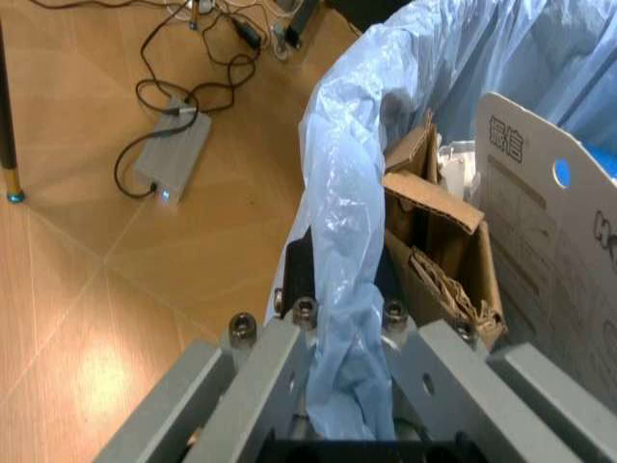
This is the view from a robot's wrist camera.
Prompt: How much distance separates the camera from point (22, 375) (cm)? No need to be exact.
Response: 64

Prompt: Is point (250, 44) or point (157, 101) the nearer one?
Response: point (157, 101)

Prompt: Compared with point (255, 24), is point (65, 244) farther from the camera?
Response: No

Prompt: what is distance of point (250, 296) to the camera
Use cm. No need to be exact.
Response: 91

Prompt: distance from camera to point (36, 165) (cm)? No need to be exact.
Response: 80

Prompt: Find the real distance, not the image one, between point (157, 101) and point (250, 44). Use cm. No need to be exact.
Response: 47

